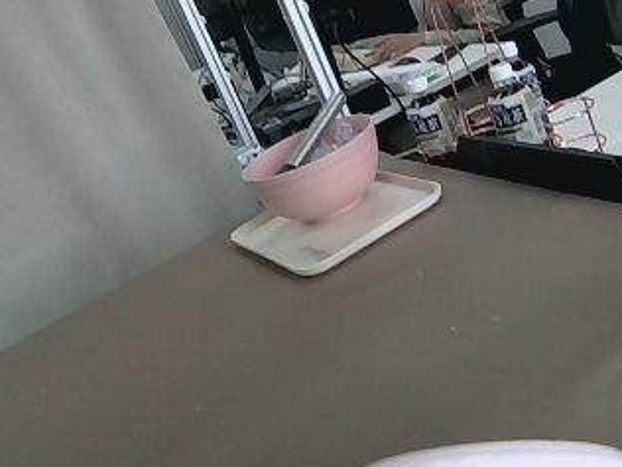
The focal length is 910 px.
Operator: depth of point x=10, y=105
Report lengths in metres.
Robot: Roughly 1.921m.
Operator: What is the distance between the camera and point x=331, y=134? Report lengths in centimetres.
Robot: Depth: 133.8cm.
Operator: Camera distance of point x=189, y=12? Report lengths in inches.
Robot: Approximately 80.5in.
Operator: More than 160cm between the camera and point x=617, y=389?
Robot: No
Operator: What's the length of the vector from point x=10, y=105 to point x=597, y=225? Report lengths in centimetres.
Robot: The distance is about 138.3cm.
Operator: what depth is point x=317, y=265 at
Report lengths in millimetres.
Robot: Maybe 1113mm.
